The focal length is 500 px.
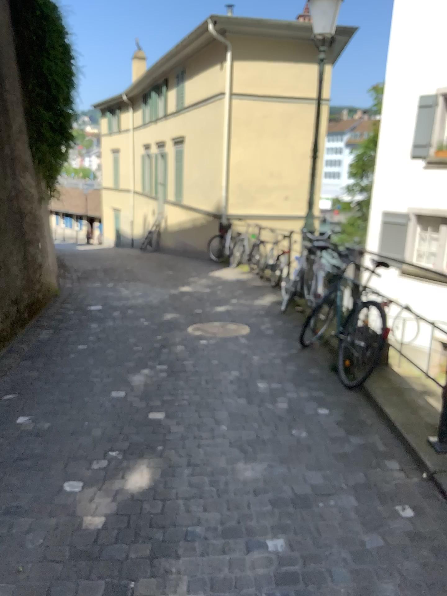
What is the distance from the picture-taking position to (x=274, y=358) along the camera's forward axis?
4.64 m

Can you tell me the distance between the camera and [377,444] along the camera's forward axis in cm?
293

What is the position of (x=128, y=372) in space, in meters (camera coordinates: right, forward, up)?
(-0.81, 4.22, -0.64)

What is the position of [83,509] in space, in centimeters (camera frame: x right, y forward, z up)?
(-65, 232, -99)

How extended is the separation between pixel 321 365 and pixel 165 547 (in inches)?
104

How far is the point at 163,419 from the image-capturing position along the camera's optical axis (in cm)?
331

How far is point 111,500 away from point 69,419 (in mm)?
1043

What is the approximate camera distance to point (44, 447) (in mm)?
2928

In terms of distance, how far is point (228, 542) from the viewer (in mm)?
2096

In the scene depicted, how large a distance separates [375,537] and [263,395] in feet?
5.46

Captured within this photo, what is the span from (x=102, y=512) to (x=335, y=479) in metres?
1.15

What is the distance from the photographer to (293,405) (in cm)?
354

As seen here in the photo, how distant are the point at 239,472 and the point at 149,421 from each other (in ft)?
2.82

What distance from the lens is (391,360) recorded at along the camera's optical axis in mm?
4262

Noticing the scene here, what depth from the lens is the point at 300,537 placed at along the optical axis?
212cm

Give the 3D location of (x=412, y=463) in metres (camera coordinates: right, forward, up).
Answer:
(1.01, 2.72, -0.90)

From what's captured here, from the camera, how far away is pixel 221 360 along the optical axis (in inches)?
179
